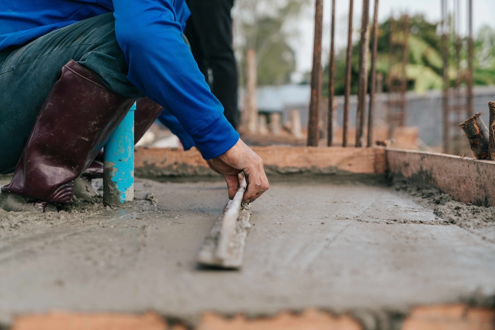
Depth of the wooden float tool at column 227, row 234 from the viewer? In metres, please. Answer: Around 1.083 m.
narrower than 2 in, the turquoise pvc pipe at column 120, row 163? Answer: No.
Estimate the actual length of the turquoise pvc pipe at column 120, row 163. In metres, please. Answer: Around 0.295 m.
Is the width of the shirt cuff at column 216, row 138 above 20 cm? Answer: No.
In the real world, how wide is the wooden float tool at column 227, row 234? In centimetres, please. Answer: Around 7.3 cm.
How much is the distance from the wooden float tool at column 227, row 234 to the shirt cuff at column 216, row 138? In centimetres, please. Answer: Around 29.0 cm.
